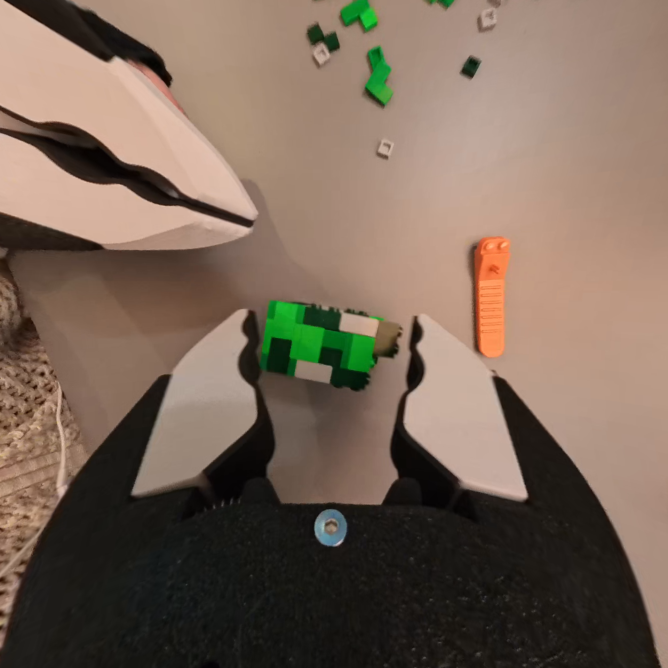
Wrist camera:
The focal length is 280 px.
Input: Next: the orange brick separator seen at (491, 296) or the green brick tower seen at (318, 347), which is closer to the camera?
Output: The green brick tower
